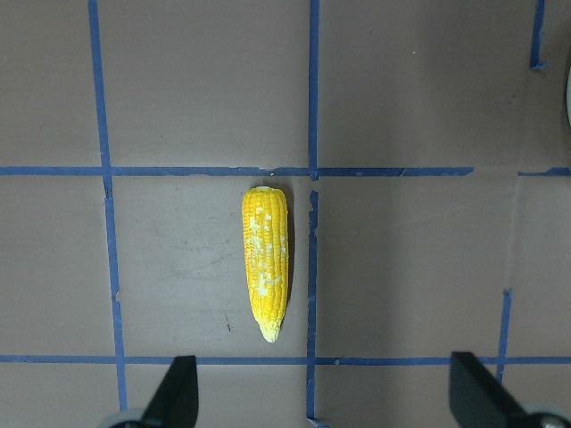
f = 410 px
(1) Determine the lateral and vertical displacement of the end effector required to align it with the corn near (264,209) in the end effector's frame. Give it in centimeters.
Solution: left by 3.8, up by 3.4
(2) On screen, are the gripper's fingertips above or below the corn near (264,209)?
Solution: below
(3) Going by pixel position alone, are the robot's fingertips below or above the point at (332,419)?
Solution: above
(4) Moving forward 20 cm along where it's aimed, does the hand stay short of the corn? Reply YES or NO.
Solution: YES
